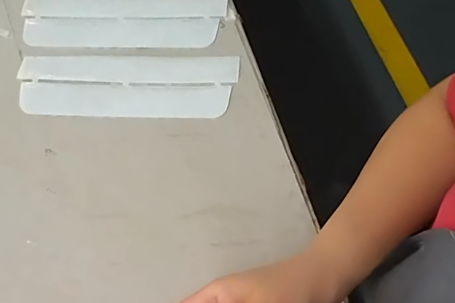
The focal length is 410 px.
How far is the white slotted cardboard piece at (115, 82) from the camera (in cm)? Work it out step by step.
Opposite edges: (17, 78), (238, 78)
True size ≈ 22.9 cm
Size in pixels = 238 - 17 = 221 px
Distance = focal length × true size / size in pixels = 410 × 22.9 / 221 = 42.5 cm
